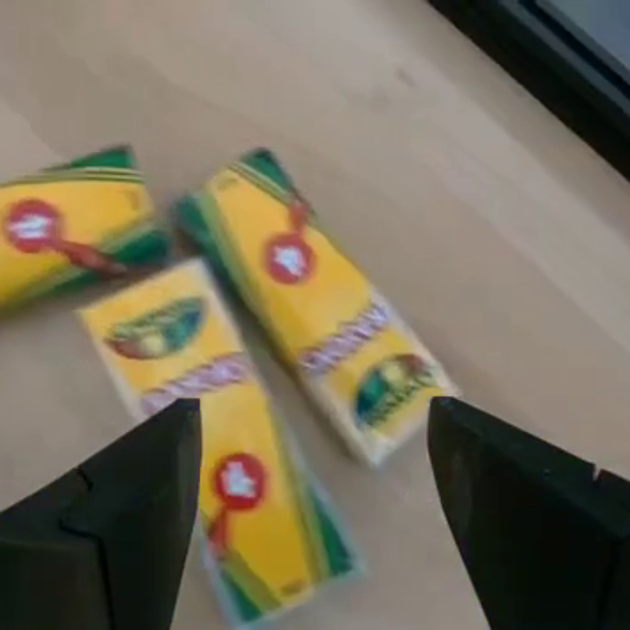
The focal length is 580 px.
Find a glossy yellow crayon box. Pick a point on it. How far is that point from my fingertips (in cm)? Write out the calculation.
Where the fingertips would meet: at (315, 419), depth ≈ 10.9 cm
Glossy yellow crayon box: at (160, 326), depth ≈ 15.6 cm
Forward = object depth - fingertip depth = 15.6 - 10.9 = 4.7 cm
Right of the fingertips ≈ -3.8 cm
Down from the fingertips ≈ -1.7 cm
Distance = sqrt(forward^2 + right^2 + down^2) = sqrt(4.7^2 + (-3.8)^2 + (-1.7)^2) = 6.3 cm
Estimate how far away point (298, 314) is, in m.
0.161
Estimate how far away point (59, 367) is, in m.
0.163
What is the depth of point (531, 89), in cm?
22.5
